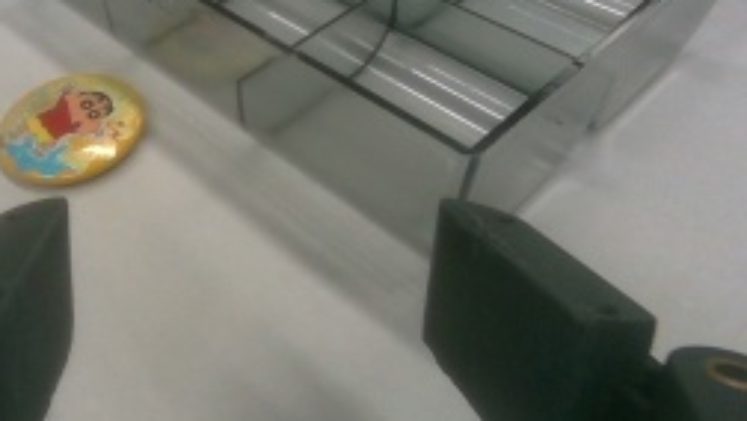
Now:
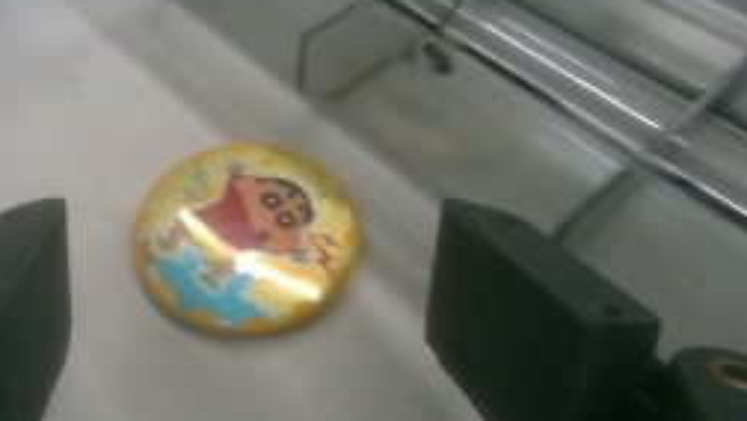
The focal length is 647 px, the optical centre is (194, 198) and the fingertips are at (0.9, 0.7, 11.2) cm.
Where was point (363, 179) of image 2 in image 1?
[160, 92]
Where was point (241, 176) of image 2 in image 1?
[69, 92]
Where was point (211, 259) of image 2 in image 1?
[42, 141]
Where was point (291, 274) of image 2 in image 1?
[92, 144]
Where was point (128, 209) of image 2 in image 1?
out of view
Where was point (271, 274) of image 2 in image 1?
[79, 145]
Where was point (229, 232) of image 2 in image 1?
[56, 125]
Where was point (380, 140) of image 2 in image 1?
[177, 69]
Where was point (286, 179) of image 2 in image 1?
[99, 91]
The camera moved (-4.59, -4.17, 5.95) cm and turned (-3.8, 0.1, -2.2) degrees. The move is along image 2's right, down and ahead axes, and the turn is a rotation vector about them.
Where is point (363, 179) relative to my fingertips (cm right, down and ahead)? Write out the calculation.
In image 1: (160, 92)
Lens distortion: small
With the camera's turn undone = (160, 92) rotated by (3.8, -0.1, 2.2) degrees = (163, 46)
Disparity in x = 163 - 363 = -200 px
Pixels from centre = 163 - 194 = -31 px
Depth = (focal length · move right - pixels from centre · move ahead) / disparity = (647 · (-4.59) - (-31) · 5.95) / (-200) = (-2969.73 - (-184.45)) / (-200) = -2785.28 / (-200) = 13.9 cm
Right of the camera = (x - centre x) · depth / focal length = (363 - 194) · 13.9 / 647 = 3.6 cm
Down from the camera = (y - centre y) · depth / focal length = (179 - 198) · 13.9 / 647 = -0.4 cm
From the fingertips = (right, down, depth) - fingertips = (3.6, -0.4, 13.9) - (0.9, 0.7, 11.2) = (2.7, -1.1, 2.7) cm
Between the fingers? no
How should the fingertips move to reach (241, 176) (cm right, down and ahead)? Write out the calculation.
In image 1: (69, 92)
Lens distortion: small
With the camera's turn undone = (69, 92) rotated by (3.8, -0.1, 2.2) degrees = (71, 43)
Disparity in x = 71 - 241 = -170 px
Pixels from centre = 71 - 194 = -123 px
Depth = (focal length · move right - pixels from centre · move ahead) / disparity = (647 · (-4.59) - (-123) · 5.95) / (-170) = (-2969.73 - (-731.85)) / (-170) = -2237.88 / (-170) = 13.2 cm
Right of the camera = (x - centre x) · depth / focal length = (241 - 194) · 13.2 / 647 = 1.0 cm
Down from the camera = (y - centre y) · depth / focal length = (176 - 198) · 13.2 / 647 = -0.4 cm
From the fingertips = (right, down, depth) - fingertips = (1.0, -0.4, 13.2) - (0.9, 0.7, 11.2) = (0.1, -1.1, 2.0) cm
Between the fingers? no
